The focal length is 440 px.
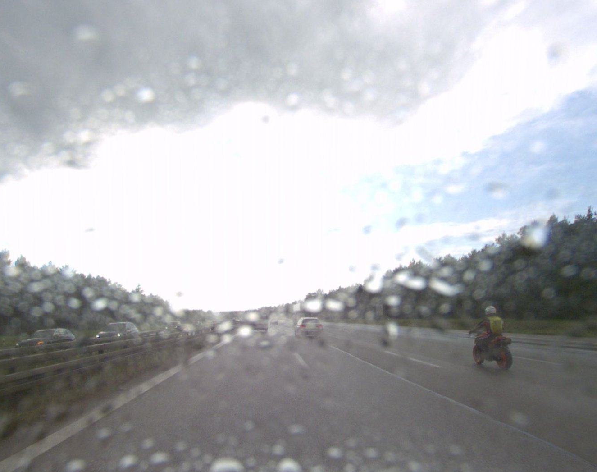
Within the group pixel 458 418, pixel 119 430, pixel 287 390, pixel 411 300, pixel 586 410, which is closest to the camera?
pixel 119 430

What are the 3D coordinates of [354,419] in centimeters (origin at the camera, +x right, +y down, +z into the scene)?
(79, 262, 607)

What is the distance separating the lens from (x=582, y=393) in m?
8.11

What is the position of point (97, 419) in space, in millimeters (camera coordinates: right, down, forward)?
(-3012, 2680, 5912)

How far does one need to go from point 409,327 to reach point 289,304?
2300cm

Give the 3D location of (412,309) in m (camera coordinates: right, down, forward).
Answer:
(20.39, 13.53, 81.08)

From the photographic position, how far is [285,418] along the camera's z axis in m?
6.05

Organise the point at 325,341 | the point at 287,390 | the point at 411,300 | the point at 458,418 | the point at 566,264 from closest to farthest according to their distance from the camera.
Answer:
the point at 458,418
the point at 287,390
the point at 325,341
the point at 566,264
the point at 411,300

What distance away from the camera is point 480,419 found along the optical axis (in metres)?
6.05

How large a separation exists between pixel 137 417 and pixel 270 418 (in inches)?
79.0

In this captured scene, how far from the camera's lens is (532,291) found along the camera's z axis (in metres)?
49.2

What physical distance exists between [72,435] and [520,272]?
52217mm

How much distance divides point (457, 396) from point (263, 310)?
123ft

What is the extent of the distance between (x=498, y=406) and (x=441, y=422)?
160cm

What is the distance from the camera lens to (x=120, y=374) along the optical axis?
10.1 m

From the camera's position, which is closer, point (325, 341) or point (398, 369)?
point (398, 369)

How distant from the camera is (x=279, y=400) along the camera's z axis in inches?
293

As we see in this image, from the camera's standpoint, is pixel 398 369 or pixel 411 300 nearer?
pixel 398 369

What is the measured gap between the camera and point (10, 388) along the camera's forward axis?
20.3 ft

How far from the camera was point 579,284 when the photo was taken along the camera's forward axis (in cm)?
4077

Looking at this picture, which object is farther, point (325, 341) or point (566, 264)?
point (566, 264)

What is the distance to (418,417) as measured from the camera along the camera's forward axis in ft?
20.1

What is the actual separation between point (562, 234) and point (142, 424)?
173 ft
